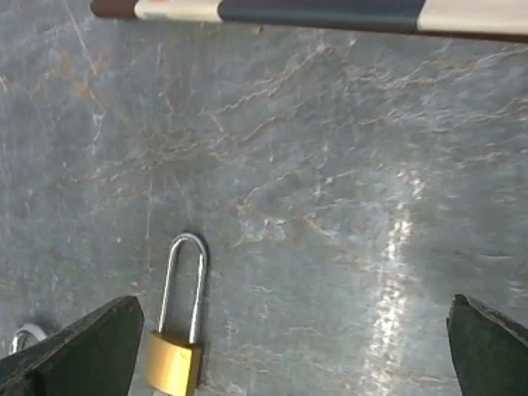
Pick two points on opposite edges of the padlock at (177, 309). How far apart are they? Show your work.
Real span ≈ 7.9 cm
Opposite edges: (172, 394), (182, 234)
Span in pixels = √((182 − 172)² + (394 − 234)²) = 160 px
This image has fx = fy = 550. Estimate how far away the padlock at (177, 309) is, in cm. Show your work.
Depth = focal length × real span ÷ span in pixels = 550 × 7.9 ÷ 160 = 27.2 cm
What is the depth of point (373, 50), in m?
0.216
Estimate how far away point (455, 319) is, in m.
0.144
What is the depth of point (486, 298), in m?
0.200
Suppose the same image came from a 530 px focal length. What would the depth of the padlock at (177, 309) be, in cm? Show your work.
Depth = focal length × real span ÷ span in pixels = 530 × 7.9 ÷ 160 = 26.2 cm
